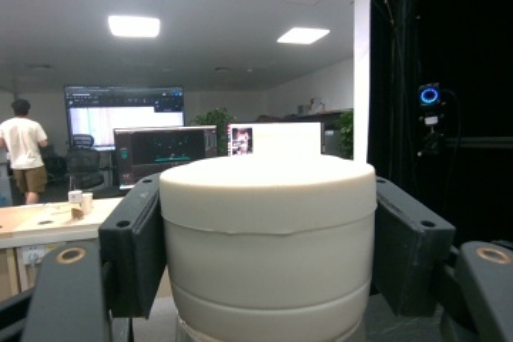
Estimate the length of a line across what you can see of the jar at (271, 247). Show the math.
True size ≈ 5.1 cm
Edges: (167, 247), (372, 247)
Apparent size = 372 - 167 = 205 px
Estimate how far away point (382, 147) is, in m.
1.121
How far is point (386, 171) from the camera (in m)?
1.131
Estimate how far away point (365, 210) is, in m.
0.073
